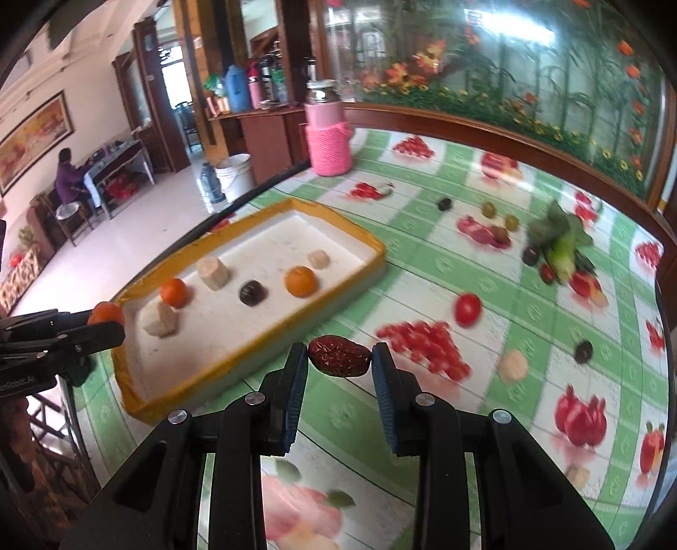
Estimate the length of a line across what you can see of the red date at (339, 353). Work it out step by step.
True span ≈ 1.9 cm
Opposite edges: (333, 376), (344, 337)
Span in the image = √((344 - 333)² + (376 - 337)²) = 41 px
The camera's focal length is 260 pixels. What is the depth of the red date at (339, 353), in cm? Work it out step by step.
Depth = focal length · true span / span in the image = 260 · 1.9 / 41 = 12.0 cm
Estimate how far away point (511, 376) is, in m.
0.174
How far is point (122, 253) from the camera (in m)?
1.771
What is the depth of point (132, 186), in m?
2.750
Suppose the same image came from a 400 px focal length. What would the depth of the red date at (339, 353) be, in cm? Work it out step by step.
Depth = focal length · true span / span in the image = 400 · 1.9 / 41 = 18.5 cm
